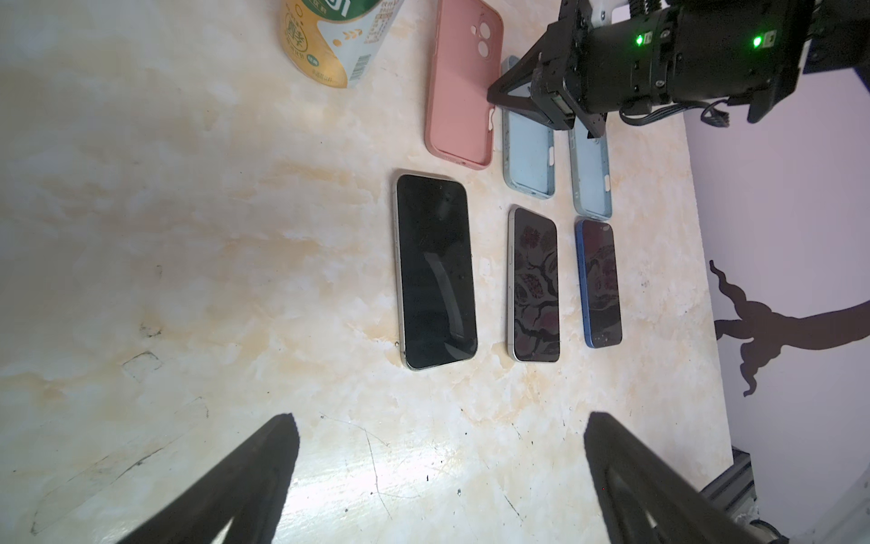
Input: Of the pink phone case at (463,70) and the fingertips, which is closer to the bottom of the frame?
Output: The fingertips are nearer the bottom of the frame than the pink phone case at (463,70).
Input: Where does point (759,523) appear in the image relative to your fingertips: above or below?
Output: Point (759,523) appears below the fingertips in the image.
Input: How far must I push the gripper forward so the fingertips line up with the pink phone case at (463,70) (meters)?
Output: Roughly 0.284 meters.
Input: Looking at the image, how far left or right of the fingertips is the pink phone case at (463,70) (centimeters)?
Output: Just about 2.5 centimeters to the right.
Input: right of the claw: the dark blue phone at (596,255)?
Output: yes
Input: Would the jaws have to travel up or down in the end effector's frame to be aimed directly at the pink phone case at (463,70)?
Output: Go up.
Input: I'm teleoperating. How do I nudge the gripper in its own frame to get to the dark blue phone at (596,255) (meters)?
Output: It's 0.200 meters to the right, 0.081 meters down and 0.284 meters forward in the gripper's frame.
